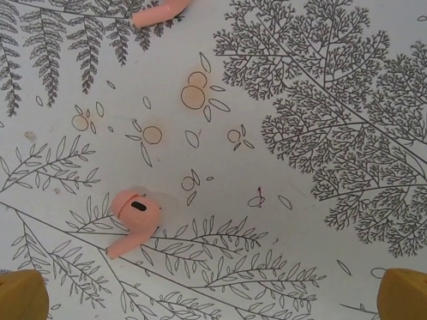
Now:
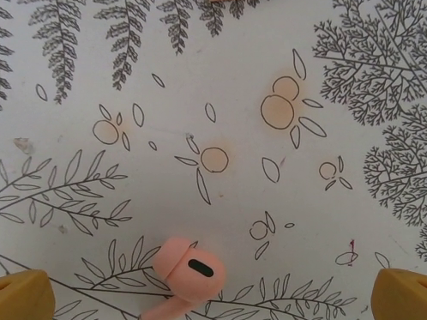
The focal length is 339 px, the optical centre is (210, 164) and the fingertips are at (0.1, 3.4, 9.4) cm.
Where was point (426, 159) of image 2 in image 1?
[310, 120]
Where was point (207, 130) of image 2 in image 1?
[145, 115]
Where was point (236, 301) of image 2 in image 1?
[176, 237]
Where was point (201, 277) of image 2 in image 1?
[138, 212]
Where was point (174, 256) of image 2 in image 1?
[122, 200]
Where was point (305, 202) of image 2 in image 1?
[220, 161]
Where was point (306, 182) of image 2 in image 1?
[219, 145]
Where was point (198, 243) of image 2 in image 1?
[146, 195]
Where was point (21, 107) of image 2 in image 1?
[28, 112]
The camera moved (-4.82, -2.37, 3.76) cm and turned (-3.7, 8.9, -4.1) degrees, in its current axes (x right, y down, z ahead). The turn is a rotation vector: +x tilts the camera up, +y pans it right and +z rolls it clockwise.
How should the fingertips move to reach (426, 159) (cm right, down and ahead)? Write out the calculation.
Same point in image 1: (310, 120)
Lens distortion: small
Without the rotation = (310, 120) rotated by (3.7, -8.9, 4.1) degrees = (259, 105)
Disparity in x = 259 - 426 = -167 px
Pixels from centre = 259 - 210 = 49 px
Depth = (focal length × move right - pixels from centre × move ahead) / disparity = (339 × (-4.82) - 49 × 3.76) / (-167) = (-1633.98 - 184.24) / (-167) = -1818.22 / (-167) = 10.9 cm
Right of the camera = (x - centre x) × depth / focal length = (426 - 210) × 10.9 / 339 = 6.9 cm
Down from the camera = (y - centre y) × depth / focal length = (159 - 164) × 10.9 / 339 = -0.2 cm
Offset = (right, down, depth) - fingertips = (6.9, -0.2, 10.9) - (0.1, 3.4, 9.4) = (6.8, -3.6, 1.5) cm
Is that point where the fingertips would close? no
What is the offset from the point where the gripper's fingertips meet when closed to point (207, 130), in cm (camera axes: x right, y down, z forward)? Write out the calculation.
Same point in image 1: (145, 115)
Lens distortion: small
Without the rotation = (145, 115) rotated by (3.7, -8.9, 4.1) degrees = (92, 83)
Disparity in x = 92 - 207 = -115 px
Pixels from centre = 92 - 210 = -118 px
Depth = (focal length × move right - pixels from centre × move ahead) / disparity = (339 × (-4.82) - (-118) × 3.76) / (-115) = (-1633.98 - (-443.68)) / (-115) = -1190.3 / (-115) = 10.4 cm
Right of the camera = (x - centre x) × depth / focal length = (207 - 210) × 10.4 / 339 = -0.1 cm
Down from the camera = (y - centre y) × depth / focal length = (130 - 164) × 10.4 / 339 = -1.0 cm
Offset = (right, down, depth) - fingertips = (-0.1, -1.0, 10.4) - (0.1, 3.4, 9.4) = (-0.2, -4.4, 1.0) cm
Is that point where the fingertips would close? no
